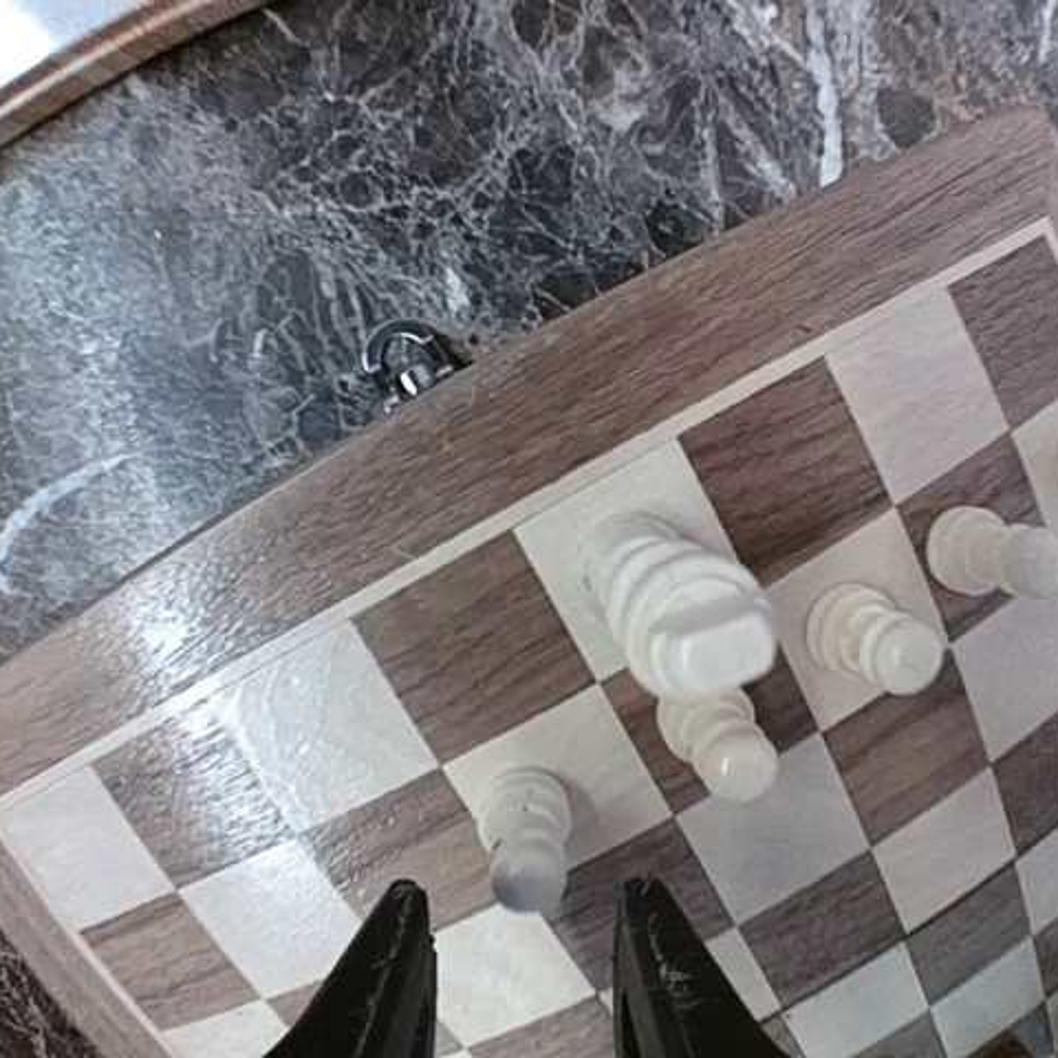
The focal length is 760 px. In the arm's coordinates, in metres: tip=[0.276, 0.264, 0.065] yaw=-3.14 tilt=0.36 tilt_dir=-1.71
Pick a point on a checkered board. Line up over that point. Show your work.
Checkered board: pixel (966, 847)
Going straight down, the gripper lands at: (522, 890)
Offset right in the picture ≈ 0.095 m
Offset up in the picture ≈ -0.018 m (measured in the arm's xy plane; from this camera angle, the point appears above the landing spot)
Picture right, in the arm's axes = (cos(yaw), sin(yaw)) = (cos(-3.14), sin(-3.14)) = (-1.000, -0.002)
Picture up, in the arm's axes = (-sin(yaw), cos(yaw)) = (0.002, -1.000)
Move = offset right · picture right + offset up · picture up = 0.095 · (-1.000, -0.002) + (-0.018) · (0.002, -1.000) = (-0.095, 0.018) m
Goal = tip + move = (0.276, 0.264) + (-0.095, 0.018) = (0.181, 0.282) m
Distance to move = √((-0.095)² + 0.018²) = 0.097 m
Already lined up (within 0.02 m)? 0.097 ≥ 0.02, so no
